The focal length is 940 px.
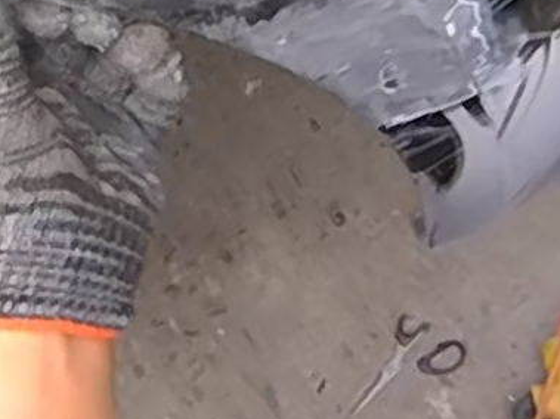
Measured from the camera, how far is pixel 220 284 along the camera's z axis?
102.0cm

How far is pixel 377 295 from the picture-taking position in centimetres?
100.0

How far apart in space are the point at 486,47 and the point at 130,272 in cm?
20.3

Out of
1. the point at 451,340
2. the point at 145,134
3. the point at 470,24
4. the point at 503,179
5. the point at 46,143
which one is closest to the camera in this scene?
the point at 46,143

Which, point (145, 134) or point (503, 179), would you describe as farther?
point (503, 179)

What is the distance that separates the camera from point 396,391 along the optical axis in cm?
94.8

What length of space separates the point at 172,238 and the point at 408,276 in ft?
0.865

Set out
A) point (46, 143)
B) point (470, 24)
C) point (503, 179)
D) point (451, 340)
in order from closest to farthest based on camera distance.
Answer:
point (46, 143), point (470, 24), point (503, 179), point (451, 340)

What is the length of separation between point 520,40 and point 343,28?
4.73 inches

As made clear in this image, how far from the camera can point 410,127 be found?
18.49 inches

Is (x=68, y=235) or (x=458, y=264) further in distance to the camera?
(x=458, y=264)

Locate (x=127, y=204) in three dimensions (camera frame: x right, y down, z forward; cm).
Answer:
(-5.6, -0.2, 36.2)

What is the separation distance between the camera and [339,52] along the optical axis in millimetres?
397

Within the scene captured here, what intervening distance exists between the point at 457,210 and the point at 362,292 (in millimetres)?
448

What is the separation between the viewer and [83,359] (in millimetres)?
344

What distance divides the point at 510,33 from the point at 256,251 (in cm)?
61.7

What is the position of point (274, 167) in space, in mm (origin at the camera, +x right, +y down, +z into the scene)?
(-6, -49, 1094)

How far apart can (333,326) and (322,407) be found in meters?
0.083

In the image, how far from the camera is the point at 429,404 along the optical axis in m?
0.941

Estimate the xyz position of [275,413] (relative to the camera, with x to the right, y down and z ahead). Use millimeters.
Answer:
(-3, 203, 955)

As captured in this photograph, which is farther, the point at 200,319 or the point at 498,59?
the point at 200,319

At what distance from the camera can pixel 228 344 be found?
3.253 feet

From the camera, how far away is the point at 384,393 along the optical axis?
0.947 metres
